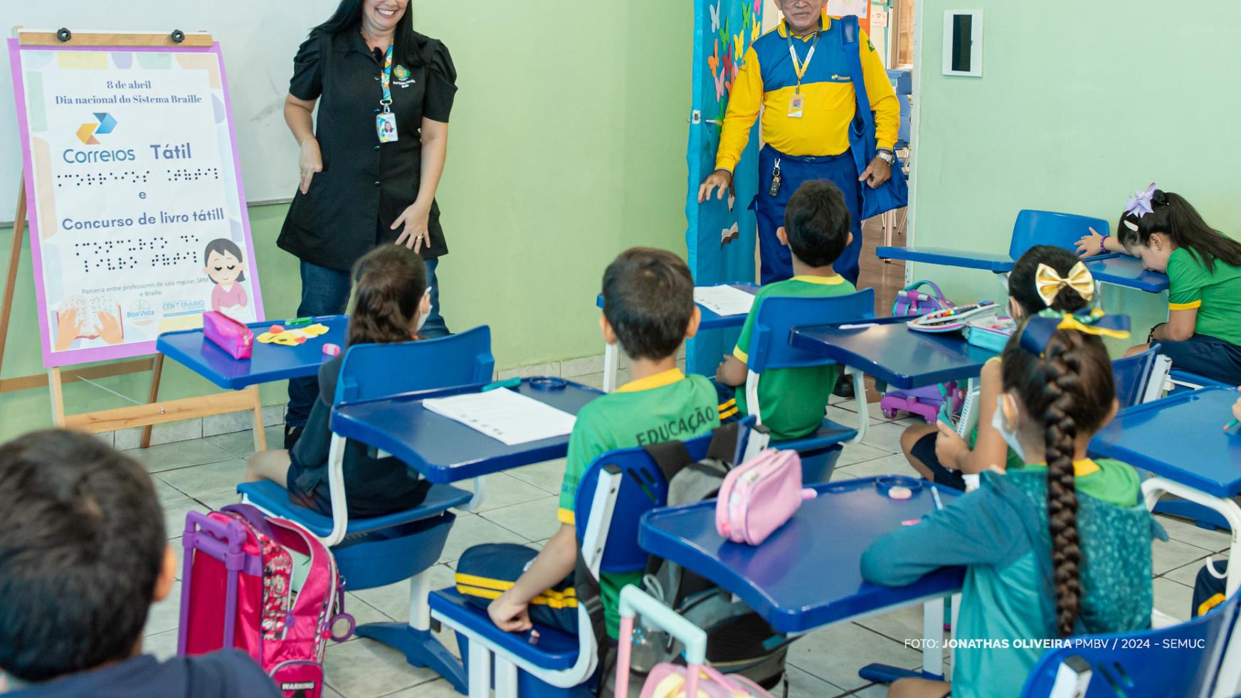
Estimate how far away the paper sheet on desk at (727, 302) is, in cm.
371.7
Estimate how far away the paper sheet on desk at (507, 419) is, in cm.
248.8
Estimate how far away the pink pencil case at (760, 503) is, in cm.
186.5
